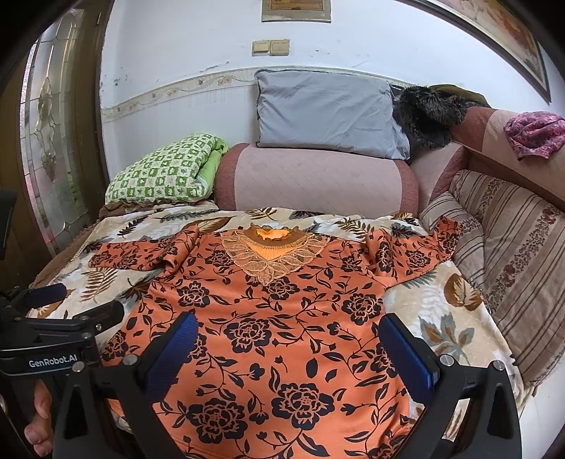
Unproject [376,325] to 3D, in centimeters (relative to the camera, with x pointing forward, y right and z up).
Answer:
(34.2, 16.0, -13.7)

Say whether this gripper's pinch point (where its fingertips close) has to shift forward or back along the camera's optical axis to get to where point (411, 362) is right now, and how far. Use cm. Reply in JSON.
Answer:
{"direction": "back", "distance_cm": 5.7}

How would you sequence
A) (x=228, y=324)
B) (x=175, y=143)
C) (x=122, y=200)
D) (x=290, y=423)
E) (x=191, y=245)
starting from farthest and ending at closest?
(x=175, y=143), (x=122, y=200), (x=191, y=245), (x=228, y=324), (x=290, y=423)

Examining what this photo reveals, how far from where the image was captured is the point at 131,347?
0.892 ft

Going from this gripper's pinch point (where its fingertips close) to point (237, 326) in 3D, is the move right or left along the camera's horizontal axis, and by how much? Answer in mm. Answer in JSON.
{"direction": "left", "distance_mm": 82}

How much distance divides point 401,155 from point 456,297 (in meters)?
0.68

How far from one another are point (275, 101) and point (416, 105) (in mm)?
600

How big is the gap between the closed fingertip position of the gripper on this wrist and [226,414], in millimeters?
218

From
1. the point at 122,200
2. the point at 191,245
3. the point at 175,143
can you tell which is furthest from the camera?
the point at 175,143

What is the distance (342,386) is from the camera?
256mm

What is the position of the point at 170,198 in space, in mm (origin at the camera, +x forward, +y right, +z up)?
(692, -418, 180)

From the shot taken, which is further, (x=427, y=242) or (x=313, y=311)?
(x=427, y=242)

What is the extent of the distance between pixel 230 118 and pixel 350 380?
3.565ft

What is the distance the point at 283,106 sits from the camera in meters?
0.74

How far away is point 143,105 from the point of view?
0.82m

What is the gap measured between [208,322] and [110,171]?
51.38 inches

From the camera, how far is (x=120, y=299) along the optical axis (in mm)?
362

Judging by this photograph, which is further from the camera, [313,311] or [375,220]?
[375,220]

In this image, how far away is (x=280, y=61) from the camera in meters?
0.72

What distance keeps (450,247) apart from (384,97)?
0.66 metres

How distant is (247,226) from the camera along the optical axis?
65.5 cm

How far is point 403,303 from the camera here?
367 mm

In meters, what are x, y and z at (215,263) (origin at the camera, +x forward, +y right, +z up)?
(0.492, -0.168, -0.038)

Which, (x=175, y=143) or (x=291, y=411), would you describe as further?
(x=175, y=143)

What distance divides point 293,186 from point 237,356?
60.7 centimetres

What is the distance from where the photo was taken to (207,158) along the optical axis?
801mm

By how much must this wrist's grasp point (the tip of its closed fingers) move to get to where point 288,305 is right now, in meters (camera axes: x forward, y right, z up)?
(0.264, 0.003, -0.070)
